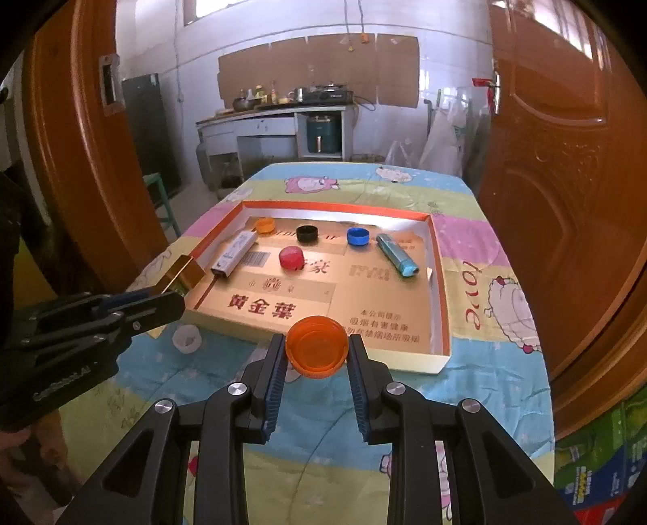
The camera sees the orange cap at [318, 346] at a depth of 11.4cm.
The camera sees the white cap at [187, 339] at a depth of 21.8cm.
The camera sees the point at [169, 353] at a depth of 21.5cm.
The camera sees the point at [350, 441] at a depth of 15.4cm.
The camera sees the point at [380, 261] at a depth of 29.2cm.
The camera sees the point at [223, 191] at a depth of 203.8cm.
